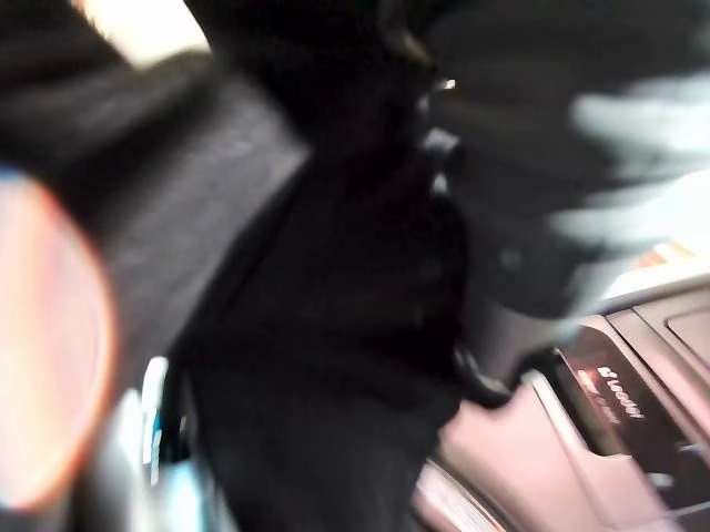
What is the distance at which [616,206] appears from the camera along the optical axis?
2.57 inches

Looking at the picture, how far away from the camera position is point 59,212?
0.085 m

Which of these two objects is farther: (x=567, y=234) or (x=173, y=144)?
(x=173, y=144)

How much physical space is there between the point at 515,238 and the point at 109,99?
0.110 m

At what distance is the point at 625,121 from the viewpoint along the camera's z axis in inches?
2.20

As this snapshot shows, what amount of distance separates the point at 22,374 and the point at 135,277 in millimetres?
32

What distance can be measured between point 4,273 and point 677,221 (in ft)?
0.460

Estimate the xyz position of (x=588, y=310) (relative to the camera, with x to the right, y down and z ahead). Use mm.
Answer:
(56, 6, 87)

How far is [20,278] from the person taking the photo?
8.0cm

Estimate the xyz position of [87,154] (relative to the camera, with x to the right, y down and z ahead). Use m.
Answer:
(-0.072, -0.034, 0.090)

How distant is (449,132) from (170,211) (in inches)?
3.01

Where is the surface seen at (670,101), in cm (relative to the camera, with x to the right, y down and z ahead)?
(4.7, -2.8, 5.3)

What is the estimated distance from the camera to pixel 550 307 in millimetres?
87

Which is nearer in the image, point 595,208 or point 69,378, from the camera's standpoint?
point 595,208

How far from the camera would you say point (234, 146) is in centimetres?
10.1

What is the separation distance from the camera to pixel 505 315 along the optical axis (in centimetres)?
9.4

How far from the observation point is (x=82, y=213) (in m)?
0.089

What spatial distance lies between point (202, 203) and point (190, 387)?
0.060 m

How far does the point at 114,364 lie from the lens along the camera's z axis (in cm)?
9.3

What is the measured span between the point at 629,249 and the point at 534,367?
46 mm

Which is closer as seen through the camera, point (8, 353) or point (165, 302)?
point (8, 353)
